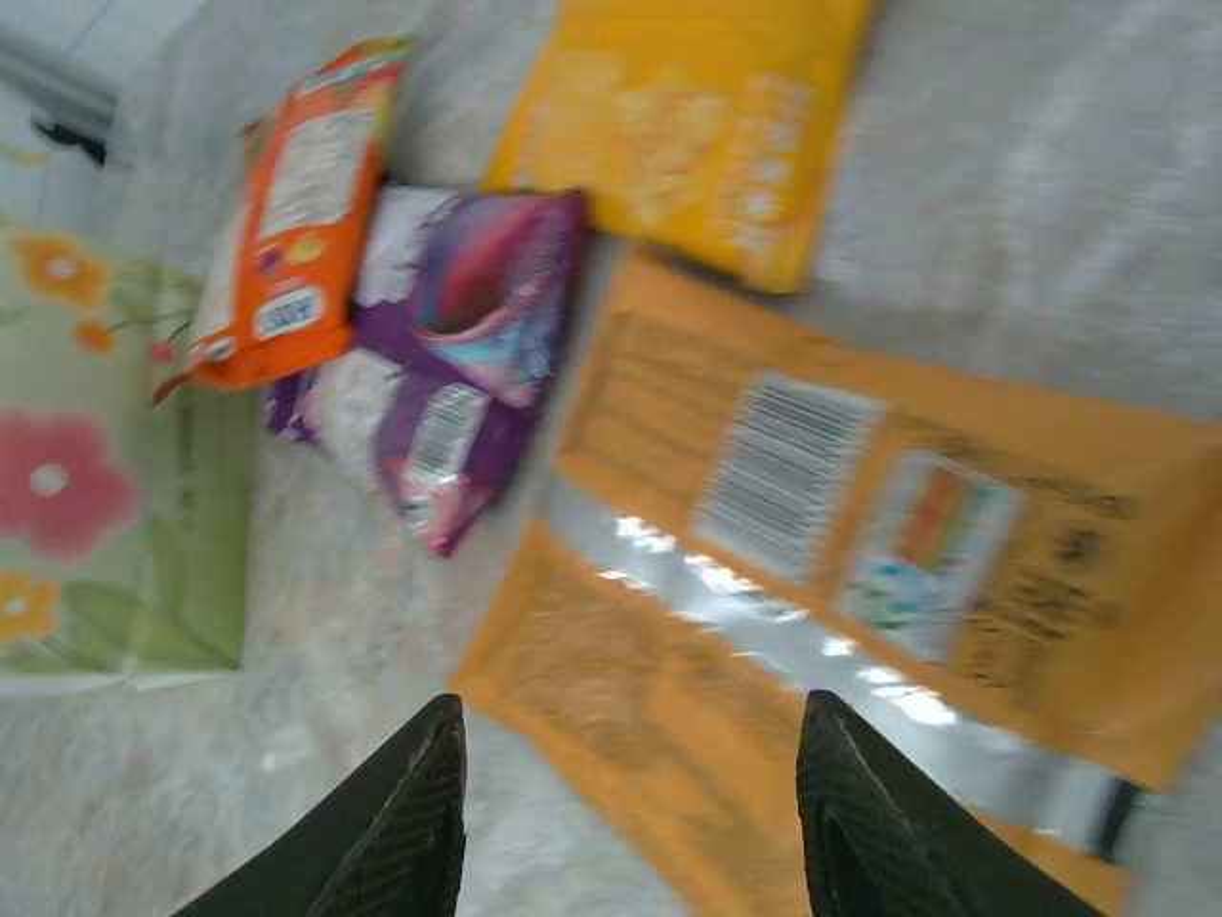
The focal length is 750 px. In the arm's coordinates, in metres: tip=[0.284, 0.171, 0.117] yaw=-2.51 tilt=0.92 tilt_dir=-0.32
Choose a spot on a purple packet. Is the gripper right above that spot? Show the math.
Purple packet: pixel (426, 411)
Spot straight below the gripper: (861, 701)
Error right in the picture ≈ -0.144 m
Error up in the picture ≈ 0.091 m
Picture right, in the arm's axes = (cos(yaw), sin(yaw)) = (cos(-2.51), sin(-2.51)) = (-0.807, -0.590)
Picture up, in the arm's axes = (-sin(yaw), cos(yaw)) = (0.590, -0.807)
Move = error right × picture right + error up × picture up = -0.144 × (-0.807, -0.590) + 0.091 × (0.590, -0.807) = (0.170, 0.012) m
New position = tip + move = (0.284, 0.171) + (0.170, 0.012) = (0.454, 0.183) m
Distance to move = √(0.170² + 0.012²) = 0.170 m
Lined up (within 0.02 m)? 0.170 ≥ 0.02, so no
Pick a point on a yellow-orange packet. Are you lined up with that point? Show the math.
Yellow-orange packet: pixel (273, 310)
Spot straight below the gripper: (861, 701)
Error right in the picture ≈ -0.232 m
Error up in the picture ≈ 0.150 m
Picture right, in the arm's axes = (cos(yaw), sin(yaw)) = (cos(-2.51), sin(-2.51)) = (-0.807, -0.590)
Picture up, in the arm's axes = (-sin(yaw), cos(yaw)) = (0.590, -0.807)
Move = error right × picture right + error up × picture up = -0.232 × (-0.807, -0.590) + 0.150 × (0.590, -0.807) = (0.276, 0.016) m
New position = tip + move = (0.284, 0.171) + (0.276, 0.016) = (0.560, 0.187) m
Distance to move = √(0.276² + 0.016²) = 0.276 m
Lined up (within 0.02 m)? 0.276 ≥ 0.02, so no
